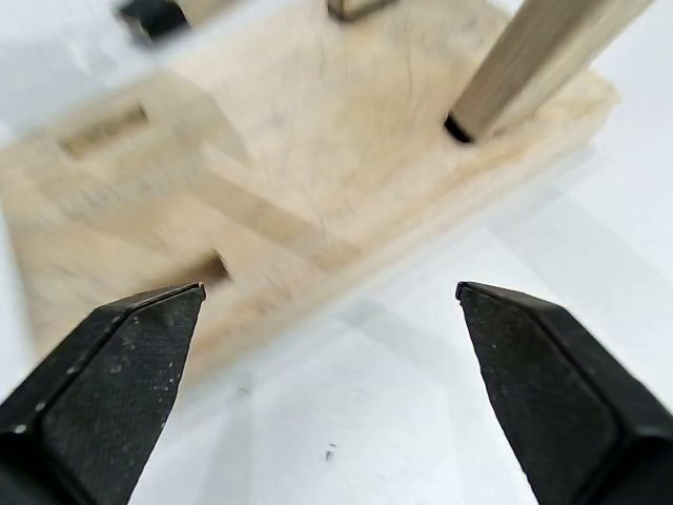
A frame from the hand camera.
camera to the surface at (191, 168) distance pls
about 6.0 in
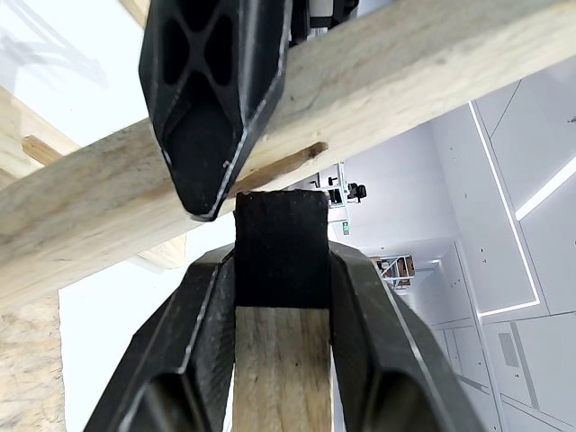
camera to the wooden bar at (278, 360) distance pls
about 3.4 in
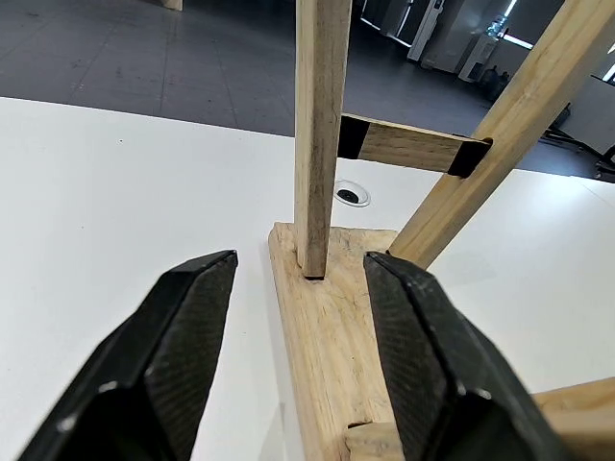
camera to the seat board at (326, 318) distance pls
about 7.9 in
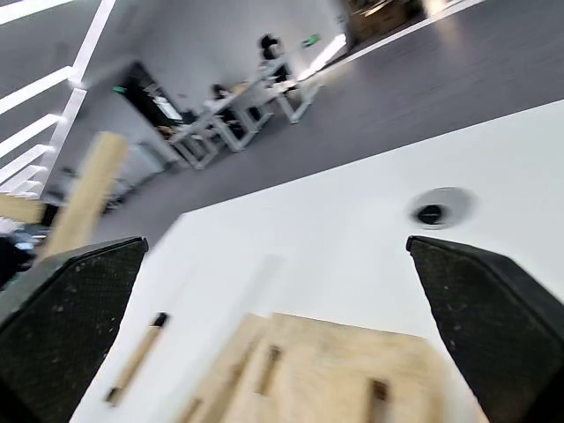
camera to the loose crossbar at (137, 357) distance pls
about 15.2 in
